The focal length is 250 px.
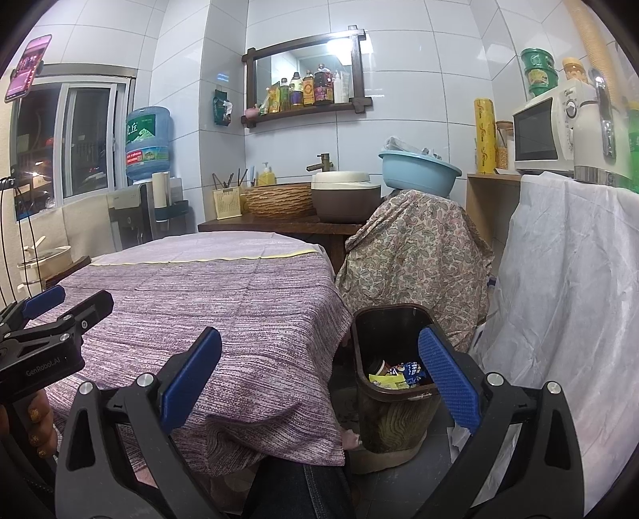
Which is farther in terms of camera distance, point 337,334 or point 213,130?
point 213,130

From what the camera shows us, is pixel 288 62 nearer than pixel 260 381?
No

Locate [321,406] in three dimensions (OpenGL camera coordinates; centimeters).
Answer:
(0.1, -18.3, -26.5)

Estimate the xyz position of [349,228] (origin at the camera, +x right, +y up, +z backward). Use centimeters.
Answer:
(10.1, 10.2, -84.9)

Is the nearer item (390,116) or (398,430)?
(398,430)

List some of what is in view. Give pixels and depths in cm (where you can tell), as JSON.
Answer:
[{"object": "dark brown trash bin", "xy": [393, 415], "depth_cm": 39.6}, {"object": "counter", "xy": [280, 226], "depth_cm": 93.7}, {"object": "white sheet", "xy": [567, 300]}]

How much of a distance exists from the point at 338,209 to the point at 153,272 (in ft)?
2.00

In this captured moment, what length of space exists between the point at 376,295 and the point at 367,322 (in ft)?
0.86

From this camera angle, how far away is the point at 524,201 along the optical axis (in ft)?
1.49

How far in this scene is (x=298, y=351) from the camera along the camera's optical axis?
27.9 cm

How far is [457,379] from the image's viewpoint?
7.0 cm

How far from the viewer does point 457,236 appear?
0.74 m

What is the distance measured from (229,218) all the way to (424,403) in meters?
1.11

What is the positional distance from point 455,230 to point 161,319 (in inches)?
33.13

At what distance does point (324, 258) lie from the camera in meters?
0.55

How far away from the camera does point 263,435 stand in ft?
0.73

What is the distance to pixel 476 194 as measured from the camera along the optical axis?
3.373 feet

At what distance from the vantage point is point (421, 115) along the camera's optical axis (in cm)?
101.5
